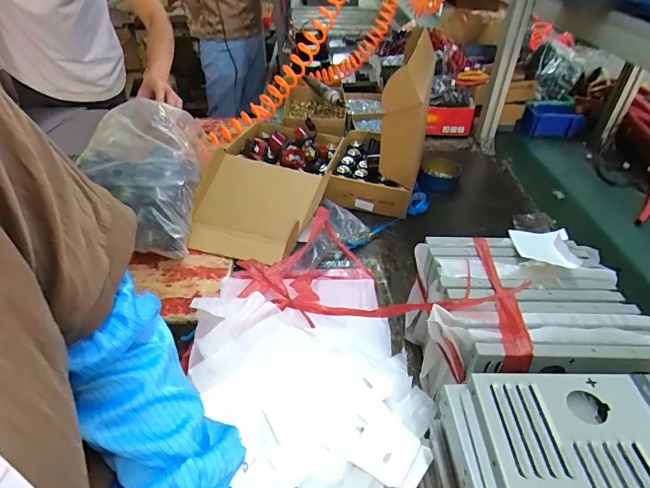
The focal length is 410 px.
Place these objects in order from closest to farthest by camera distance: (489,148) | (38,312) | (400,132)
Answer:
(38,312) → (400,132) → (489,148)

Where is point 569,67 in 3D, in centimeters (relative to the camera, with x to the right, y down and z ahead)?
(85.2, -61.6, 142.6)

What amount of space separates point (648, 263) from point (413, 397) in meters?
0.763

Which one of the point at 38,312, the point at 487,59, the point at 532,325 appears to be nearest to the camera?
the point at 38,312

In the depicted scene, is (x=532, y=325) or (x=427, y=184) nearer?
(x=532, y=325)

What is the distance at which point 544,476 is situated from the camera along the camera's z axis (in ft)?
0.982

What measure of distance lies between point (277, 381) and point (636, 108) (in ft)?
4.543

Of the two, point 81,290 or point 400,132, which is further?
point 400,132

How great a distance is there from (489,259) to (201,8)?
69.33 inches

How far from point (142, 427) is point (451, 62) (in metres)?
1.456

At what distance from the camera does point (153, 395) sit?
0.312 m

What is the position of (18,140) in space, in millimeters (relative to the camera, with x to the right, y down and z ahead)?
(-158, -54, 211)

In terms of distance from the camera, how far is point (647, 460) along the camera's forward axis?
30.9cm

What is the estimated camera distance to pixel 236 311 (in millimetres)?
591

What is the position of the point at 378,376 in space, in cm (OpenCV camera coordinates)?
(6.8, 16.8, 51.7)

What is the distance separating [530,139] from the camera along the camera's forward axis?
4.431 ft

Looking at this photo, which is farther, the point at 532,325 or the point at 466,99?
the point at 466,99

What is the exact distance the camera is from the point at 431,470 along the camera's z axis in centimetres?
43.6

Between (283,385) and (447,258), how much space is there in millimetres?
277

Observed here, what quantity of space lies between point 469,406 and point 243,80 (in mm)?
1815

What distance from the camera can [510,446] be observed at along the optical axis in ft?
1.050

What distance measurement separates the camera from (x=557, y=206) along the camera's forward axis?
1.041m

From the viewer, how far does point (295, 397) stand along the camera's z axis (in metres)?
0.495
